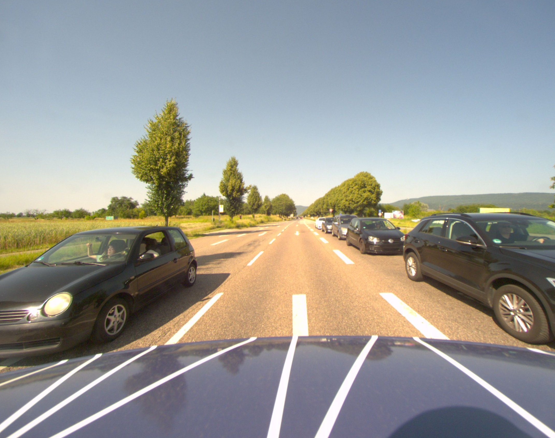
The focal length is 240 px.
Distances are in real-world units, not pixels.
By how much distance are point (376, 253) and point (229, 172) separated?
1320 inches

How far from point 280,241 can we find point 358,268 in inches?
333

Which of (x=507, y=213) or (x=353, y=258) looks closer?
(x=353, y=258)

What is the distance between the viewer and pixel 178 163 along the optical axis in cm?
1917

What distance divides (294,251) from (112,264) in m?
7.98

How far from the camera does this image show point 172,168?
1894 centimetres

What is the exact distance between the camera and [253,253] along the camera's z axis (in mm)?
11118

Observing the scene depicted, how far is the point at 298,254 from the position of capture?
1023 cm

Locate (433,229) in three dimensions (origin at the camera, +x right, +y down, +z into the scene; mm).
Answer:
(3304, 224, 4706)

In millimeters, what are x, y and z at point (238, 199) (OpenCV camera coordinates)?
(-6116, -3181, 38853)

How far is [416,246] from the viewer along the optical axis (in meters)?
5.01

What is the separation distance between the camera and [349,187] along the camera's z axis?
78011 millimetres

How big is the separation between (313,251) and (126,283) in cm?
852

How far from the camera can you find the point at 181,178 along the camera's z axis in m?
19.8

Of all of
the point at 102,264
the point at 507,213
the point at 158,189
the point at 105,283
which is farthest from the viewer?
the point at 507,213

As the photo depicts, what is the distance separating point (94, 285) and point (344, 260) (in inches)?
286

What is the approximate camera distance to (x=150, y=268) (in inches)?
155

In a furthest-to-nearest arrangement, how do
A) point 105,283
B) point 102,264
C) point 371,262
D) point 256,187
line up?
point 256,187
point 371,262
point 102,264
point 105,283

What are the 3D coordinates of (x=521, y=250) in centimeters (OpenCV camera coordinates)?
(434, 56, 382)

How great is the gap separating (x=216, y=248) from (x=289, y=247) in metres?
4.03

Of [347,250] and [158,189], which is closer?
[347,250]

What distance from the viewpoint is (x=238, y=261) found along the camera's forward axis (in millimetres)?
9309

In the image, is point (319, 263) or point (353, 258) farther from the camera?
point (353, 258)
